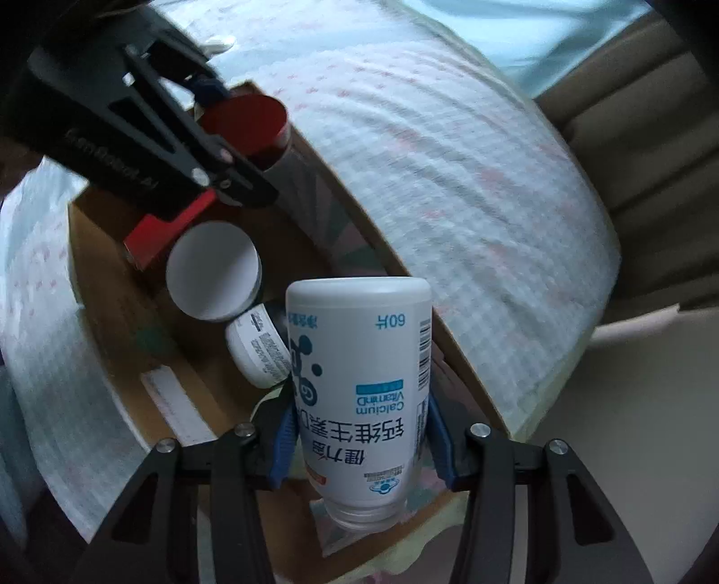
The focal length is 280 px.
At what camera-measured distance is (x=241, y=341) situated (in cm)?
16.1

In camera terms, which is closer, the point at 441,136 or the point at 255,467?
the point at 255,467

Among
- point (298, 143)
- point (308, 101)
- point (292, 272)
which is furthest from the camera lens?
point (308, 101)

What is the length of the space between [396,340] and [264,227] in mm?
187

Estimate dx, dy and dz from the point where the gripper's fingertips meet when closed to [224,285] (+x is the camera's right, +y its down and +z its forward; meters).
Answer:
(-0.087, -0.050, 0.031)

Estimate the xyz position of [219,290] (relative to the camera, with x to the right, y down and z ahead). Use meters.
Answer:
(-0.088, -0.010, 0.159)

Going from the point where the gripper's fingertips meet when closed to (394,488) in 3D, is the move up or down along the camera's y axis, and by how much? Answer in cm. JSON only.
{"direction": "down", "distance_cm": 2.7}

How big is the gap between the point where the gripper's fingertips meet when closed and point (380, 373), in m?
0.060

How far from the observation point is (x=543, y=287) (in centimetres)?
27.6

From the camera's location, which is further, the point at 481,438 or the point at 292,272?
the point at 292,272

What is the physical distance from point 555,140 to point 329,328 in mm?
558

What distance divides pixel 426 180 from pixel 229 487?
0.968 feet

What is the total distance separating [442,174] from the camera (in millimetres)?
269

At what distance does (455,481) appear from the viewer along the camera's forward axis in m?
0.061

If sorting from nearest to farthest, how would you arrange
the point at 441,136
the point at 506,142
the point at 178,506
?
the point at 178,506 < the point at 441,136 < the point at 506,142

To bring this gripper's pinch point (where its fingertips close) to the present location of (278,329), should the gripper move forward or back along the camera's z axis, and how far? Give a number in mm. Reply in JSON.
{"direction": "forward", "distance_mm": 40}

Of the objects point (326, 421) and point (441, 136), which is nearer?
point (326, 421)

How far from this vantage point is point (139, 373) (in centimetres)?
12.0

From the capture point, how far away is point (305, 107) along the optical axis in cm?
25.3

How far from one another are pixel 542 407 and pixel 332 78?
0.498 meters

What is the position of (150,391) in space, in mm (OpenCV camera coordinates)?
(-120, 49, 120)

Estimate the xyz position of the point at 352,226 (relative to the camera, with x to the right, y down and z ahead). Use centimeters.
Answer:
(-0.3, -4.5, 14.8)

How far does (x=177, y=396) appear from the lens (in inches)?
5.57

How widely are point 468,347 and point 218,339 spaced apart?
0.219m

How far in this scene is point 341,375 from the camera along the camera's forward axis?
73mm

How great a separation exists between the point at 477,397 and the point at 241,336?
148 mm

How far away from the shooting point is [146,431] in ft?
0.326
